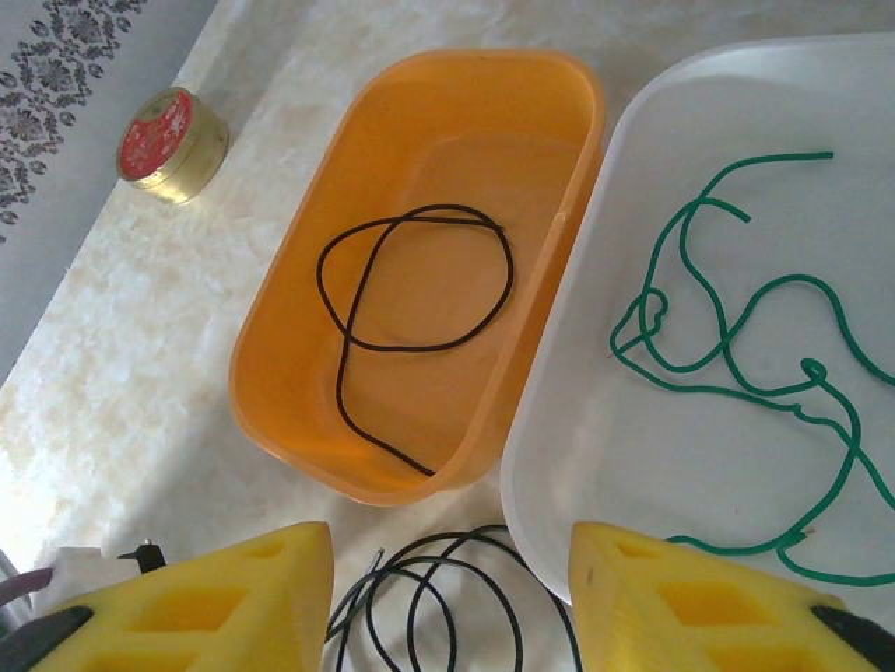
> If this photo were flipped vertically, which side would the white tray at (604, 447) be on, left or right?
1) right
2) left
1
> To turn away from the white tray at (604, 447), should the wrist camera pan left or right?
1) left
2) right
1
